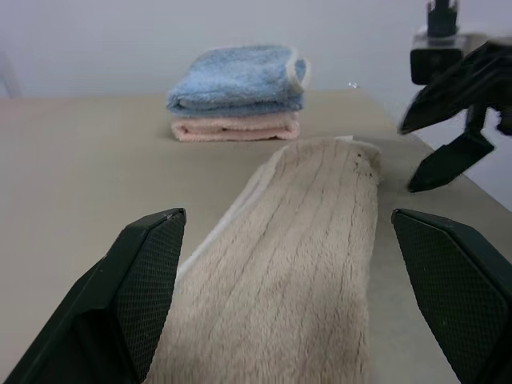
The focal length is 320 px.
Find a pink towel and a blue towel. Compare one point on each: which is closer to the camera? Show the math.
Pink towel: pixel (282, 126), depth ≈ 38.1 cm
Blue towel: pixel (260, 79), depth ≈ 33.2 cm
Depths: 33.2 < 38.1
Answer: blue towel
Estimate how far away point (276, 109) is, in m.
0.360
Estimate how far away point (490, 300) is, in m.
0.061
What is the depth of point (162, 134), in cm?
40.1
